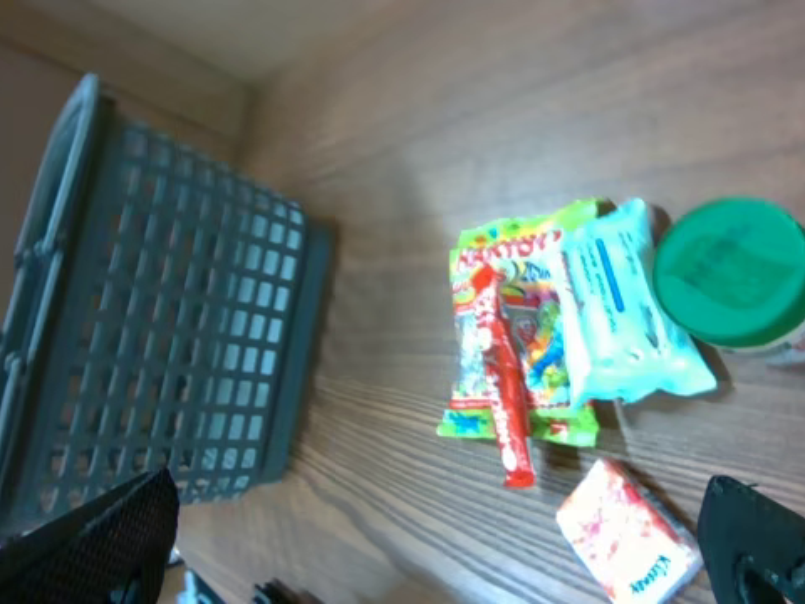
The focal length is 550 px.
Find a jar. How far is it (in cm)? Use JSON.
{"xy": [750, 286], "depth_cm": 23.0}
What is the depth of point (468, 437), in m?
0.41
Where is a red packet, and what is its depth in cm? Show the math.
Position in the image: (507, 395)
Edges: (484, 267), (524, 487)
Size in the image = √((524 - 484)² + (487 - 267)²) = 224 px
Real size ≈ 15.5 cm
Distance = focal length × real size / size in the image = 550 × 15.5 / 224 = 38.1 cm
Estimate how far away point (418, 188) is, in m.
0.56
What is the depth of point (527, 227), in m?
0.43
